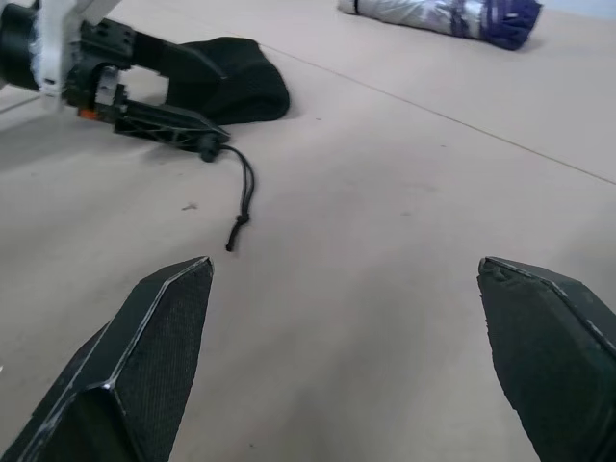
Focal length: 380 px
sensor-to-surface at (335, 444) distance: 13.3 centimeters.
the surface at (166, 397) camera depth: 6.9 centimeters.
the surface at (495, 265) vs the surface at (24, 35) nearer camera: The surface at (495, 265).
the surface at (463, 141) depth (from camera): 28.4 centimeters.
the surface at (463, 141) ↔ the surface at (335, 444) distance: 23.4 centimeters.
deeper of the surface at (292, 108) and the surface at (181, 383): The surface at (292, 108).
the surface at (495, 265) to the surface at (24, 35) straight line: 29.1 centimeters.
